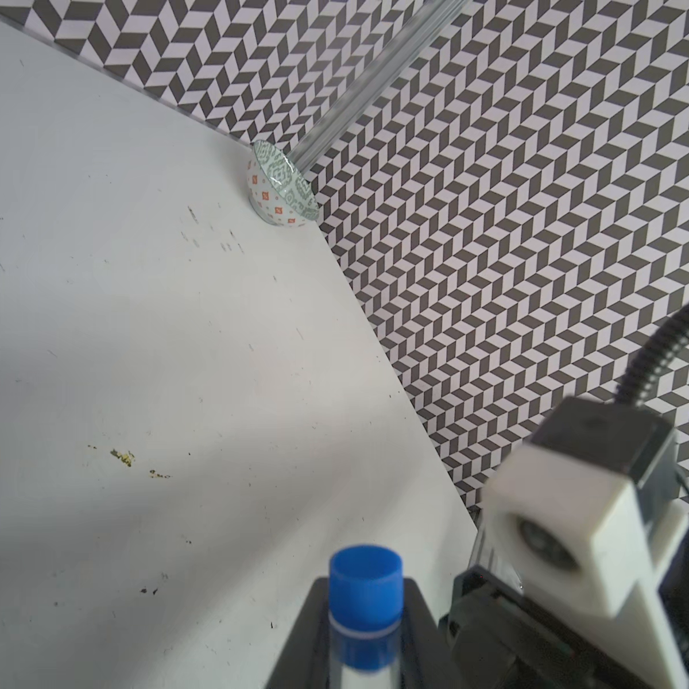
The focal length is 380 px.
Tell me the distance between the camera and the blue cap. ~8.2 centimetres.
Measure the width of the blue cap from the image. ~1.5 centimetres.
